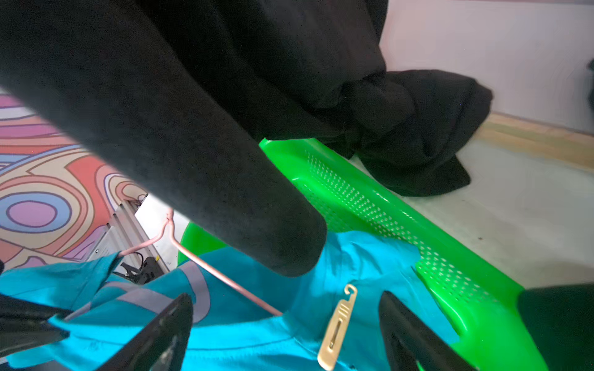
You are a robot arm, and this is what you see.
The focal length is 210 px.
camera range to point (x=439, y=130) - 10 inches
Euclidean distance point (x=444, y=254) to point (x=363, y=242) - 3 inches
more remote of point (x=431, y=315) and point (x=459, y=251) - point (x=431, y=315)
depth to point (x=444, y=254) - 8 inches
